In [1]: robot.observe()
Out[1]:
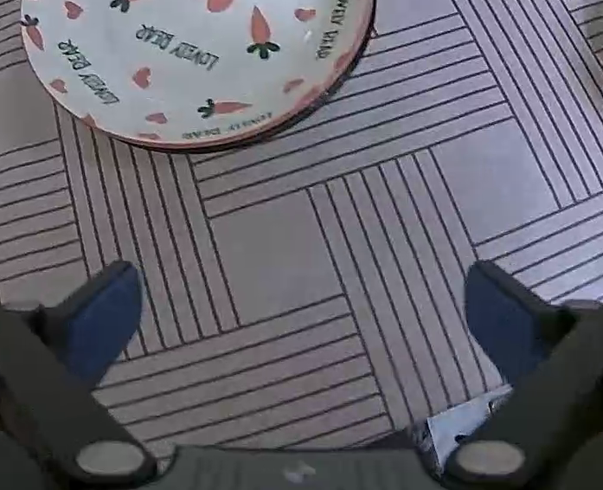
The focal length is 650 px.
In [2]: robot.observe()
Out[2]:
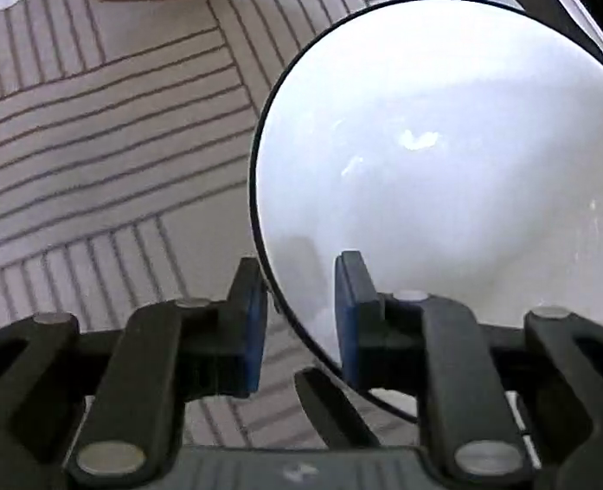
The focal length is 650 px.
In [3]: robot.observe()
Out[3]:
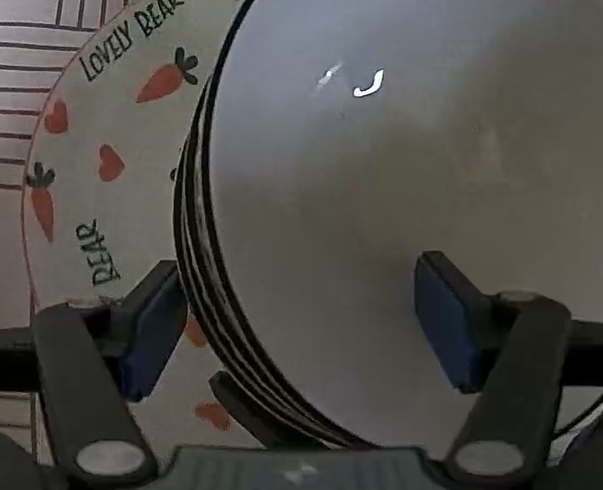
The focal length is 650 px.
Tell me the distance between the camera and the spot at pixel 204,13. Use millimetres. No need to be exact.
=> about 233mm
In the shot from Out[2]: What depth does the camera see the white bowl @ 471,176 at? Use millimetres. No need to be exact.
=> about 182mm
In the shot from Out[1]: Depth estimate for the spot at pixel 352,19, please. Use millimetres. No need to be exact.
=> about 328mm
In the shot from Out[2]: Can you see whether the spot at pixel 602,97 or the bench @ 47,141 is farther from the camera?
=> the bench @ 47,141
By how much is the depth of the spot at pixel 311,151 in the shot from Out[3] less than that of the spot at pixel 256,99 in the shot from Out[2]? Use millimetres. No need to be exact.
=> 132mm
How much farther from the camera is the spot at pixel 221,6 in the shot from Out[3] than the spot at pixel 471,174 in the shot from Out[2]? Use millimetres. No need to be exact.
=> 54mm
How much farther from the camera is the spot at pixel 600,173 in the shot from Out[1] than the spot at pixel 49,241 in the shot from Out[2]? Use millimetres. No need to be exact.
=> 88mm
